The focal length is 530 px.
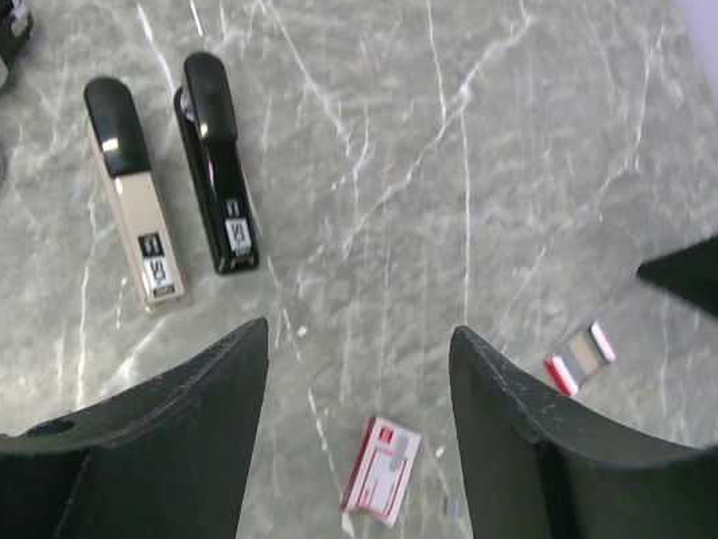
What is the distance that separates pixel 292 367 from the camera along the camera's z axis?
387 millimetres

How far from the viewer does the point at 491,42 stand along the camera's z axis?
532 millimetres

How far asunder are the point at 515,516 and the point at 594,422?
1.9cm

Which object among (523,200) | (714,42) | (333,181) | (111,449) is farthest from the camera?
(714,42)

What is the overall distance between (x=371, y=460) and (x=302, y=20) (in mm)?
370

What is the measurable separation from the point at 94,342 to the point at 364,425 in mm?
195

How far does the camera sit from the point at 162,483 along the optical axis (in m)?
0.079

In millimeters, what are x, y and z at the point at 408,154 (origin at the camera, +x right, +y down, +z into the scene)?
(44, -102, 466)

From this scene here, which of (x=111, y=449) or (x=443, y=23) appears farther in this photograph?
(x=443, y=23)

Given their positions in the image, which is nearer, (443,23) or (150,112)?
(150,112)

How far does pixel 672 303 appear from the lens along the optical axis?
529mm

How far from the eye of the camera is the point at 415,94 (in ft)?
1.590

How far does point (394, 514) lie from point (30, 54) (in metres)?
0.417

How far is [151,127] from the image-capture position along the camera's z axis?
0.397 meters

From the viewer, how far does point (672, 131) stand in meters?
0.595

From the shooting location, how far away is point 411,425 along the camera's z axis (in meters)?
0.406

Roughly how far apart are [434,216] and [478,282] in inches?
2.73

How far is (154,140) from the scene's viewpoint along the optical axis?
0.395 metres

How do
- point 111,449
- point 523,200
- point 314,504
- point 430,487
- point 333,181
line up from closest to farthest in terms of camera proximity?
point 111,449 < point 314,504 < point 430,487 < point 333,181 < point 523,200

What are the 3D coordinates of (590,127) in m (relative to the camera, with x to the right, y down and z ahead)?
(0.247, -0.152, 0.550)

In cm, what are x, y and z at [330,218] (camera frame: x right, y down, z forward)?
(-2.2, -4.1, 42.6)

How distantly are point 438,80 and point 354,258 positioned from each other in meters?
0.201

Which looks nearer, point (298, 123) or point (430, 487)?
point (430, 487)
